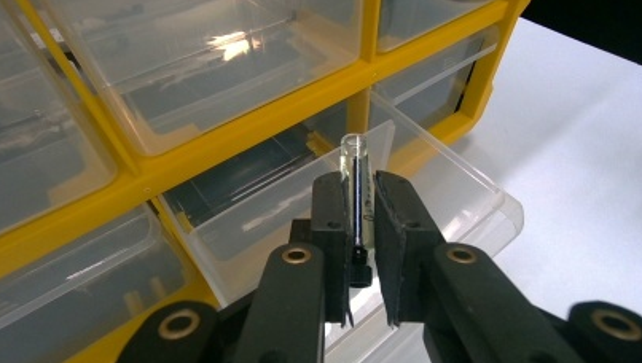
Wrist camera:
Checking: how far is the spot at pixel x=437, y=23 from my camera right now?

approx. 194 mm

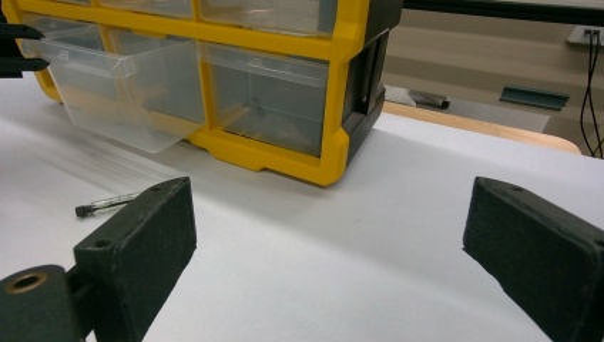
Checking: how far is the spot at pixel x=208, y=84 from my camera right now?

approx. 275 mm

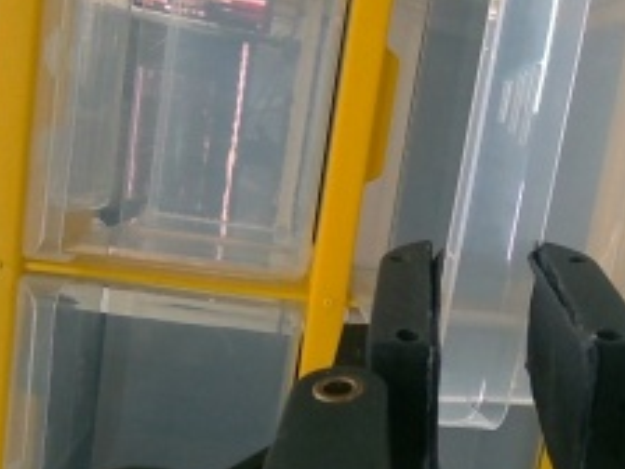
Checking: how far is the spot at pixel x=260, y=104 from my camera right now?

approx. 197 mm

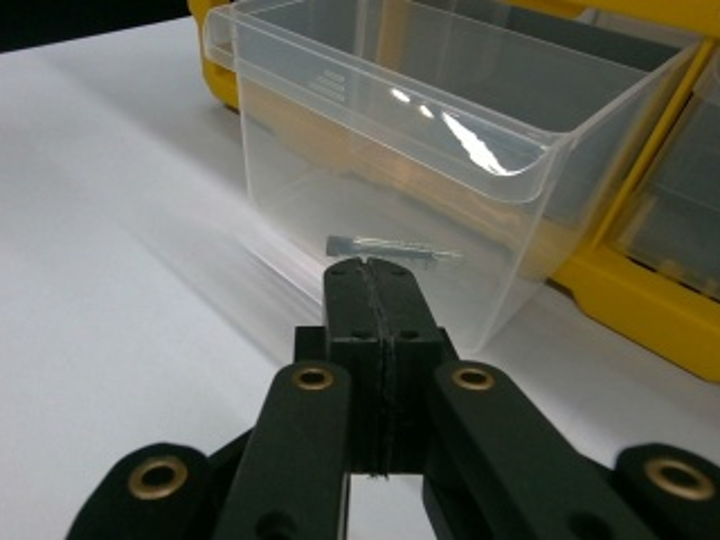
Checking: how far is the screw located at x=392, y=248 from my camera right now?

approx. 160 mm

